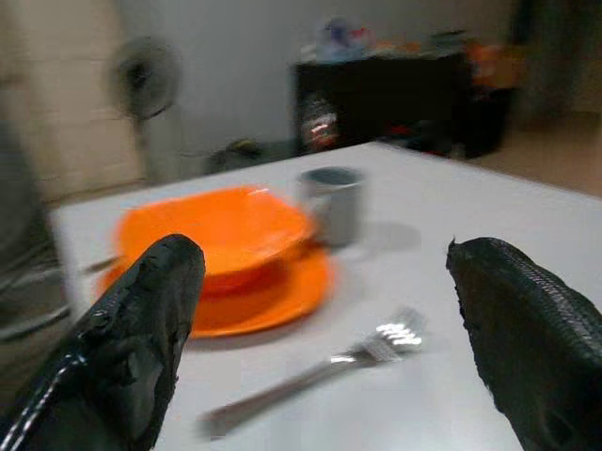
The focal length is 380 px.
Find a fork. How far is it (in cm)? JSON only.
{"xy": [320, 370], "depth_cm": 31.4}
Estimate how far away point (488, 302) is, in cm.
8.2
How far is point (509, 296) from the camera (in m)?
0.07
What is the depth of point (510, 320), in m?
0.07
